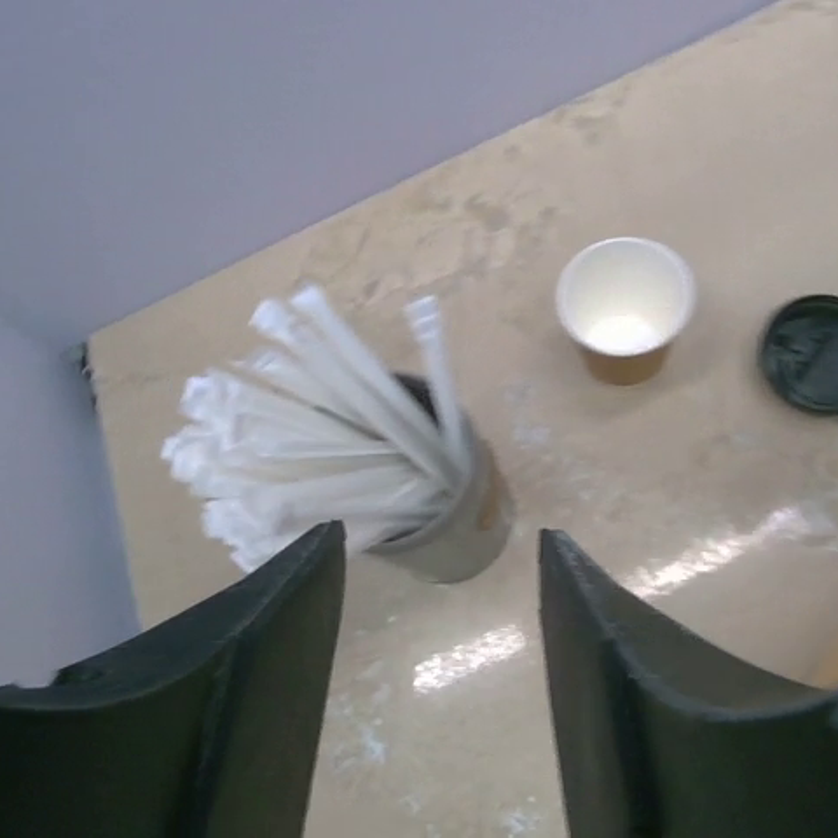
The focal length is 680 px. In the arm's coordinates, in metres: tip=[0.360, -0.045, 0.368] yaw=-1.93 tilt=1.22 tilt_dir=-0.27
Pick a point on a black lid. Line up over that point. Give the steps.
Black lid: at (824, 353)
Spot straight below the gripper: (575, 641)
Error right in the image ≈ 0.194 m
Error up in the image ≈ 0.198 m
Image right, in the arm's axes = (cos(yaw), sin(yaw)) = (cos(-1.93), sin(-1.93)) = (-0.352, -0.936)
Image up, in the arm's axes = (-sin(yaw), cos(yaw)) = (0.936, -0.352)
Move = error right * image right + error up * image up = 0.194 * (-0.352, -0.936) + 0.198 * (0.936, -0.352) = (0.117, -0.251) m
New position = tip + move = (0.360, -0.045) + (0.117, -0.251) = (0.477, -0.296) m
Distance to move = sqrt(0.117^2 + (-0.251)^2) = 0.277 m
Lined up before moving (within 0.02 m)? 0.277 >= 0.02, so no
